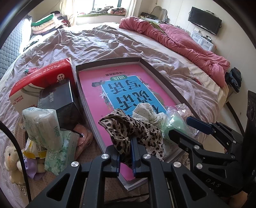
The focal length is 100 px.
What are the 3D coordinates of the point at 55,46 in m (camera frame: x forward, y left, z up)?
(0.340, 0.399, 0.363)

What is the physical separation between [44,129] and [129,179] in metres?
0.138

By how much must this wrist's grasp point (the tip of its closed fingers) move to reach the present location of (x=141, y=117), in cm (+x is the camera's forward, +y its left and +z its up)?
(4.0, -2.5, 2.5)

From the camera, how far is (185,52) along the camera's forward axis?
1.797ft

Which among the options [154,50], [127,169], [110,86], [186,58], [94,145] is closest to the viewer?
[127,169]

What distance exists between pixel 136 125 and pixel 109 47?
1.542ft

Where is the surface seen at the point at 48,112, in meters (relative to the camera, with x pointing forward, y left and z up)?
(0.091, 0.094, -0.001)

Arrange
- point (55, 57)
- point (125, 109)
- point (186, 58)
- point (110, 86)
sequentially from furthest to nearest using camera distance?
1. point (186, 58)
2. point (55, 57)
3. point (110, 86)
4. point (125, 109)

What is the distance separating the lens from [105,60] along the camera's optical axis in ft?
0.859

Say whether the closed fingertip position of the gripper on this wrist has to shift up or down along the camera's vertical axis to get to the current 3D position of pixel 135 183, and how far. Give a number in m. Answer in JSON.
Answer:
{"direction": "down", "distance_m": 0.069}

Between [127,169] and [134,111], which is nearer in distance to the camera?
[127,169]

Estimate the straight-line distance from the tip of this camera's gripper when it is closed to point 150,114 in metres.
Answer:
0.069

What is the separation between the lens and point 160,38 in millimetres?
638

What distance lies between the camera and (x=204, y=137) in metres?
0.243

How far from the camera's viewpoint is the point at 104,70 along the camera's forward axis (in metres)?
0.268

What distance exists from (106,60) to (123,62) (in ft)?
0.202

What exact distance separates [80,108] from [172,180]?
17.6 cm

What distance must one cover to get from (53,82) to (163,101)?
0.261m

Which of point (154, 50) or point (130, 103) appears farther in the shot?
point (154, 50)

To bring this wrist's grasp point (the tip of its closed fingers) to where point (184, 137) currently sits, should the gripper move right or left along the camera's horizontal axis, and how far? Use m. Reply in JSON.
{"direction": "right", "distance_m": 0.076}

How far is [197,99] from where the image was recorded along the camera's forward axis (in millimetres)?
294

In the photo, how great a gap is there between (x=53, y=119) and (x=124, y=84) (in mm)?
195

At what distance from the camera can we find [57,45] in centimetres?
34.2

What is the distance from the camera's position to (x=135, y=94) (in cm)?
23.7

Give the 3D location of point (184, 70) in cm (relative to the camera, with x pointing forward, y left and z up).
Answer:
(35.7, -25.8, 18.5)

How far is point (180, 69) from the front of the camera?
1.155ft

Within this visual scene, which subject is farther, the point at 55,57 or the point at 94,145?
the point at 55,57
